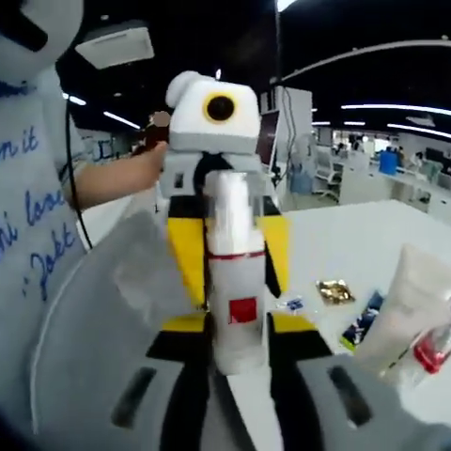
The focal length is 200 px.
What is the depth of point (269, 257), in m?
0.10
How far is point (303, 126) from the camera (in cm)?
398.0
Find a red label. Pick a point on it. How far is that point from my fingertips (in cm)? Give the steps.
Where the fingertips would meet: at (257, 305), depth ≈ 12.8 cm
Red label: at (241, 309), depth ≈ 9.4 cm
Ahead = object depth − fingertip depth = 9.4 − 12.8 = -3.4 cm
Right of the fingertips ≈ -1.1 cm
Down from the fingertips ≈ -1.2 cm
Distance = √(ahead² + right² + down²) = √((-3.4)² + (-1.1)² + (-1.2)²) = 3.8 cm
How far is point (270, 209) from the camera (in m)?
0.13
